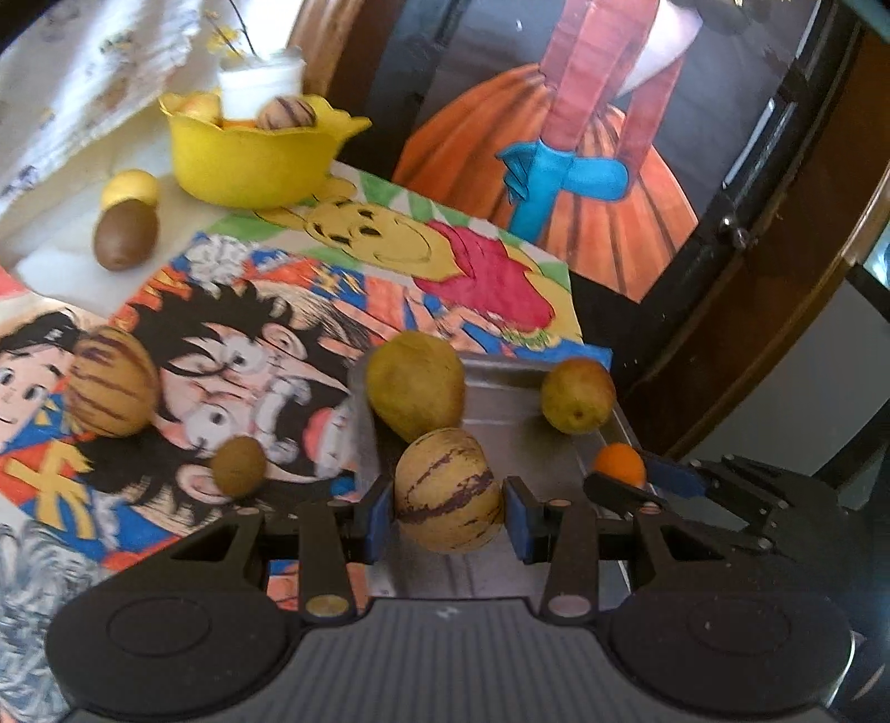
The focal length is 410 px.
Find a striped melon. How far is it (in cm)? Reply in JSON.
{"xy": [449, 508], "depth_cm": 12.8}
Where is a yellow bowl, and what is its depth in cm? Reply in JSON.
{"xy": [236, 167], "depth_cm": 28.4}
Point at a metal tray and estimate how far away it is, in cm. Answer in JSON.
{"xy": [502, 410], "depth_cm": 28.3}
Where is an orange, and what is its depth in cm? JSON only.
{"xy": [616, 460], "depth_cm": 23.8}
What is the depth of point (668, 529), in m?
0.083
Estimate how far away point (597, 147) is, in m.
0.631
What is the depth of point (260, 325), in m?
0.255
